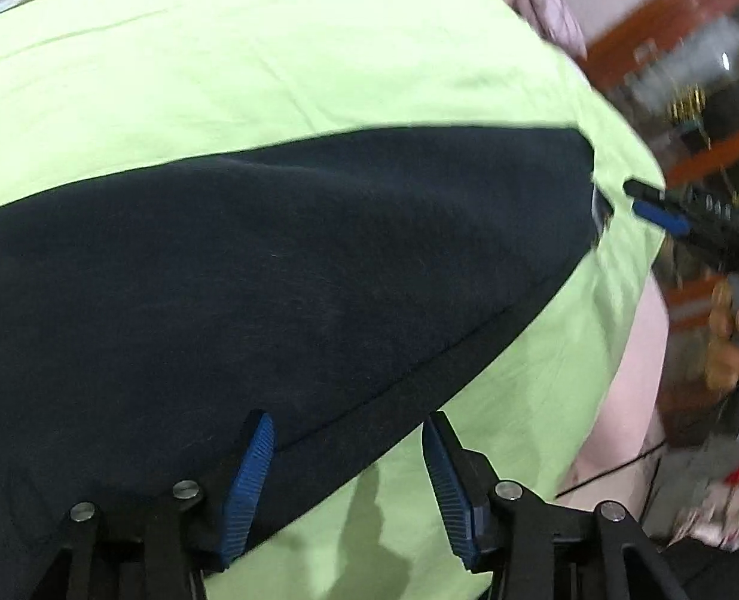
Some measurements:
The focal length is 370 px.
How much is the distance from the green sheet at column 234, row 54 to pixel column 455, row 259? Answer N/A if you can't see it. 199 mm
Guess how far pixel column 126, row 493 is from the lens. 102 mm
